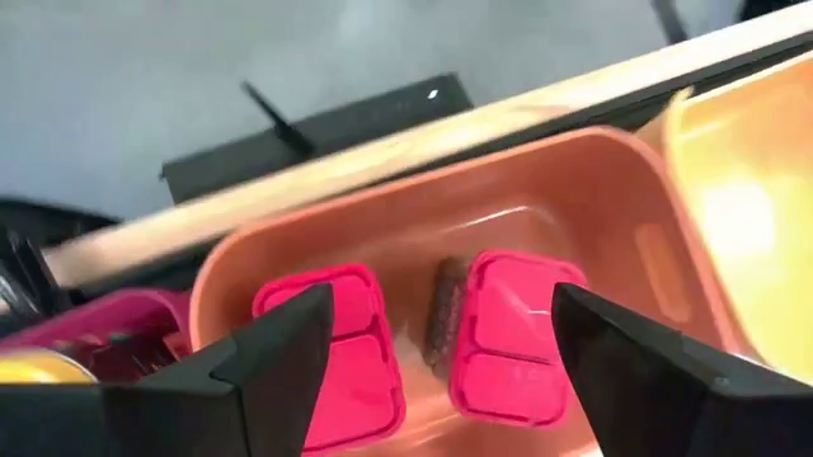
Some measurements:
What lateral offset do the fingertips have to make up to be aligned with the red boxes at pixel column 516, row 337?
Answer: 3 centimetres to the right
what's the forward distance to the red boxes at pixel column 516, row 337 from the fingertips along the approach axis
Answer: 3 centimetres
